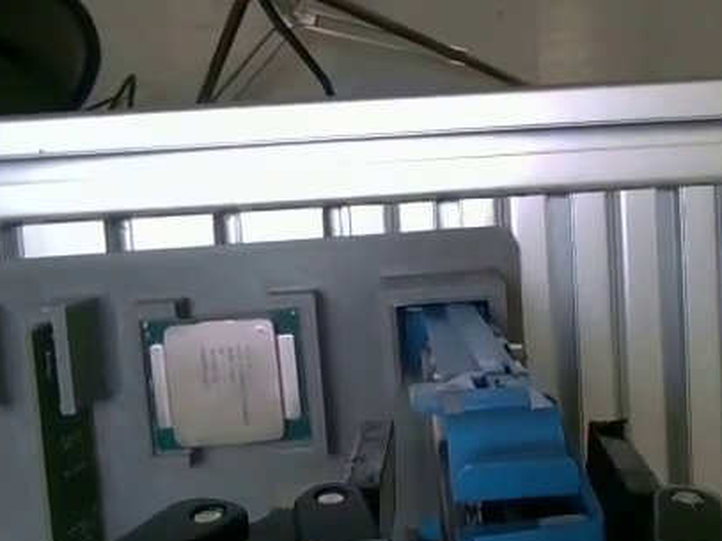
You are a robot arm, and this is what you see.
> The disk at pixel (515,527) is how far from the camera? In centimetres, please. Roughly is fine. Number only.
11
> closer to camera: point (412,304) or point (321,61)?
point (412,304)
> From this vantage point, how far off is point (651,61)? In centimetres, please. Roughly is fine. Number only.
105
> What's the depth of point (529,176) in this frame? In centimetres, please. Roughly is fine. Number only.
26
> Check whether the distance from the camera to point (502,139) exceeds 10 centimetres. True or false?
True.
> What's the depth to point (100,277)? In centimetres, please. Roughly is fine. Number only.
26
